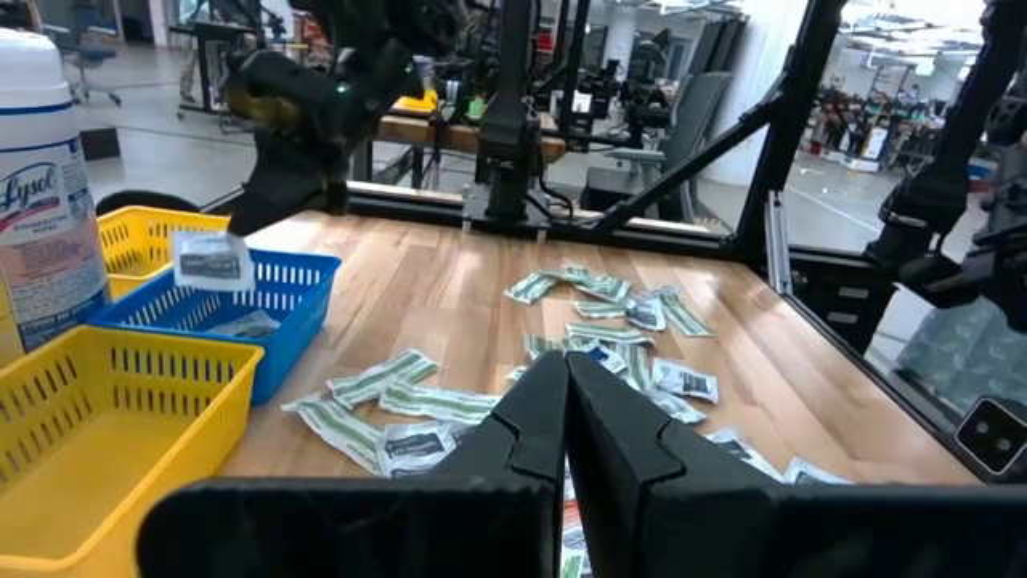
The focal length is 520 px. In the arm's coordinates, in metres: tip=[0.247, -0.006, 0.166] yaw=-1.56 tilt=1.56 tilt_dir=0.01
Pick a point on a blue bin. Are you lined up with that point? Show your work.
Blue bin: at (241, 305)
Where the gripper would land, going straight down: below the image
Gap right in the image ≈ -0.234 m
Gap up in the image ≈ 0.326 m
Image right, in the arm's axes = (cos(yaw), sin(yaw)) = (cos(-1.56), sin(-1.56)) = (0.011, -1.000)
Image up, in the arm's axes = (-sin(yaw), cos(yaw)) = (1.000, 0.011)
Move = gap right × image right + gap up × image up = -0.234 × (0.011, -1.000) + 0.326 × (1.000, 0.011) = (0.323, 0.238) m
Goal = tip + move = (0.247, -0.006) + (0.323, 0.238) = (0.570, 0.232) m
Distance to move = √(0.323² + 0.238²) = 0.401 m
Lined up (within 0.02 m)? 0.401 ≥ 0.02, so no
